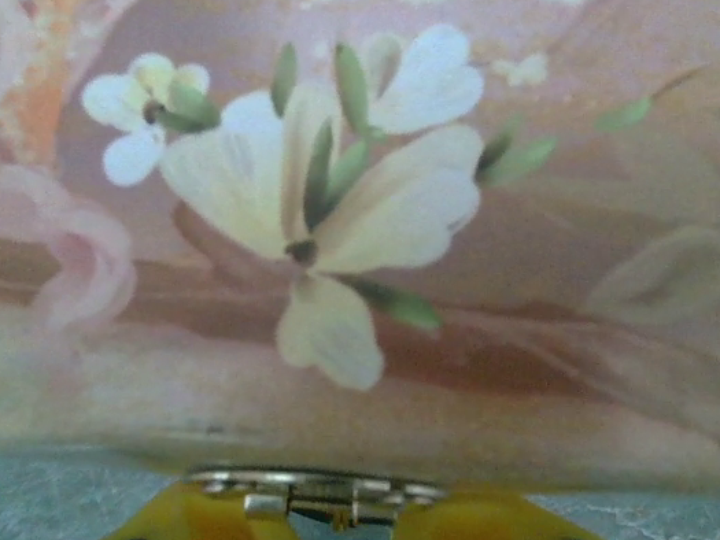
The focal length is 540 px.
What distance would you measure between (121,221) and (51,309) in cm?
1.4

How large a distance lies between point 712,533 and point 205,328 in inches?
4.51

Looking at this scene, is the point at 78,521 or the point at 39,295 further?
the point at 78,521

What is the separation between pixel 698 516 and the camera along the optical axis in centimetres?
11.2

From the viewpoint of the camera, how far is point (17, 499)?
12.1cm

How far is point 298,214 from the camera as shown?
0.210 feet

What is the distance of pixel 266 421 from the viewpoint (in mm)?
65

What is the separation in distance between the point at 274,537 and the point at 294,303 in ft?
0.098

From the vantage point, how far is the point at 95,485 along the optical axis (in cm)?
12.1

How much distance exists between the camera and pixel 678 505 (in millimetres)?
112

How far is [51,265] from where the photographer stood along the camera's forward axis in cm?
6.7

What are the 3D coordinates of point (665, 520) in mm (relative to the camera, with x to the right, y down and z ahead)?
(65, 53, 112)

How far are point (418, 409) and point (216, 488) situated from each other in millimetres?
29

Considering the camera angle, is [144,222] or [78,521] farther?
[78,521]

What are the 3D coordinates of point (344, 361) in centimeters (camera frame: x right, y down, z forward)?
(-0.2, 1.1, 6.4)

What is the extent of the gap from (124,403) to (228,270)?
0.021 m

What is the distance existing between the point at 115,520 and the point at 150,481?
0.037 feet

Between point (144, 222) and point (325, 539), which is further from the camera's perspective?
point (325, 539)

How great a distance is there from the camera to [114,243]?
66 millimetres

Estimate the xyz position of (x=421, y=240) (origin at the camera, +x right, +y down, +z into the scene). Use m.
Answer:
(0.007, -0.003, 0.062)

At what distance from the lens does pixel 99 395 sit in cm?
6.6
